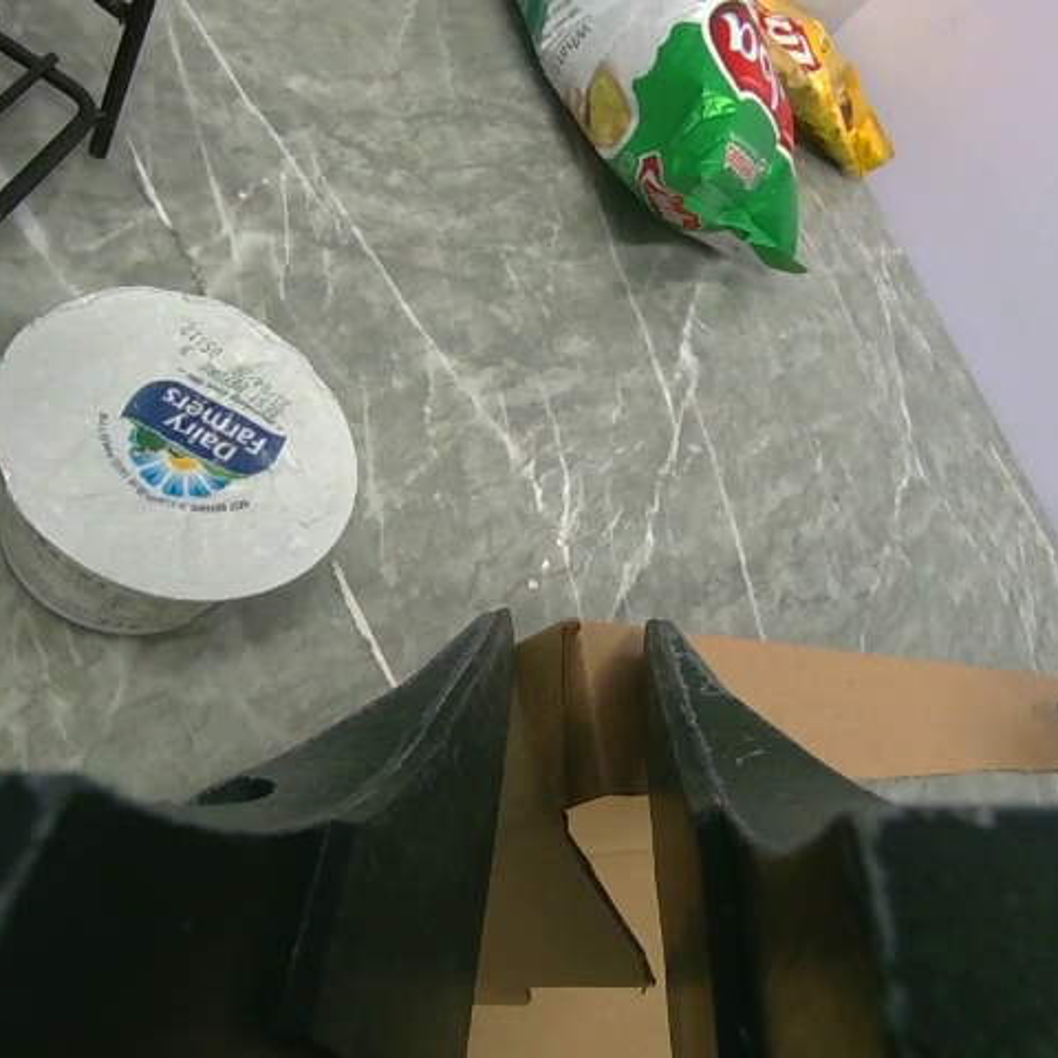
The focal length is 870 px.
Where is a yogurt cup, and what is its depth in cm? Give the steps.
Pixel: (175, 446)
Endpoints: (3, 475), (351, 437)
Size in pixels = √((351 - 3)² + (475 - 437)²) = 350 px
True size ≈ 7.1 cm
Depth = focal length · true size / size in pixels = 870 · 7.1 / 350 = 17.6 cm
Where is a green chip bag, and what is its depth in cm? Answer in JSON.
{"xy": [668, 82], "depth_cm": 36.9}
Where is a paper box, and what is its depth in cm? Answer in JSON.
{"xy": [880, 717], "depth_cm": 18.9}
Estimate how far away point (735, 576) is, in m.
0.395
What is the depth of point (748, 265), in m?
0.519
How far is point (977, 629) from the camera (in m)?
0.537
